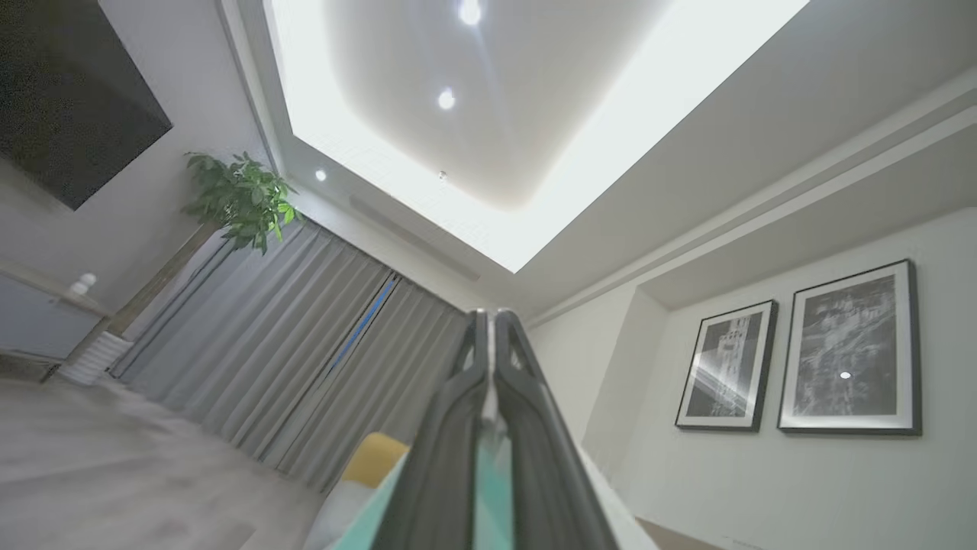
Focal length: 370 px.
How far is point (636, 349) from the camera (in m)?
2.19
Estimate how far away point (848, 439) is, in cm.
108.7
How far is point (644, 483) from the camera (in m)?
1.72
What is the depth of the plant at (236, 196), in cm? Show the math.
True size ≈ 57.3 cm
Opposite edges: (216, 223), (261, 164)
Size in the image = √((261 - 216)² + (223 - 164)²) = 74 px
Distance = focal length · true size / size in the image = 370 · 57.3 / 74 = 286.5 cm
